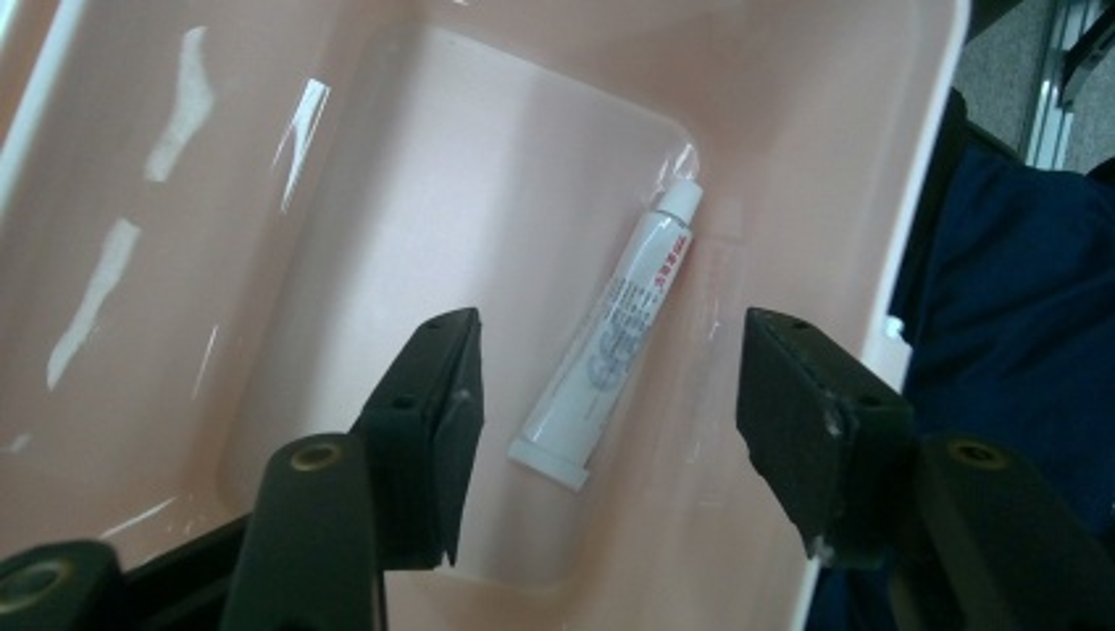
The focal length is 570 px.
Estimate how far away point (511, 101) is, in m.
0.233
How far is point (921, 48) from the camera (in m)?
0.128
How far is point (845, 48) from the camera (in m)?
0.152
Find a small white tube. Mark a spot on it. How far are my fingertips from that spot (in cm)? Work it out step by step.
Where the fingertips would meet: at (606, 353), depth: about 11.4 cm
Small white tube: at (645, 272), depth: about 22.4 cm
Ahead = object depth - fingertip depth = 22.4 - 11.4 = 11.0 cm
Right of the fingertips: about 2.5 cm
Down from the fingertips: about -2.5 cm
Straight-line distance = sqrt(ahead^2 + right^2 + down^2) = sqrt(11.0^2 + 2.5^2 + (-2.5)^2) = 11.6 cm
